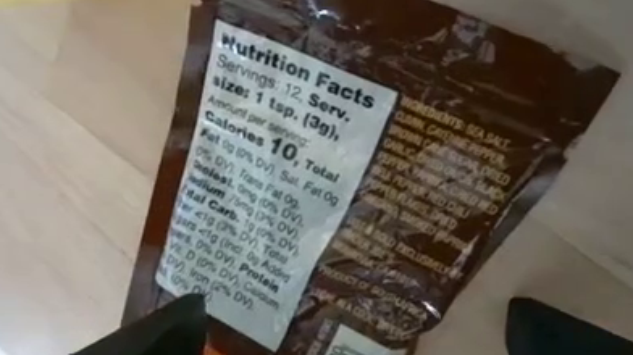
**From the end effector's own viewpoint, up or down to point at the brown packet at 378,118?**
up

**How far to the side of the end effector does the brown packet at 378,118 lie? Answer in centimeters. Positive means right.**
0.4

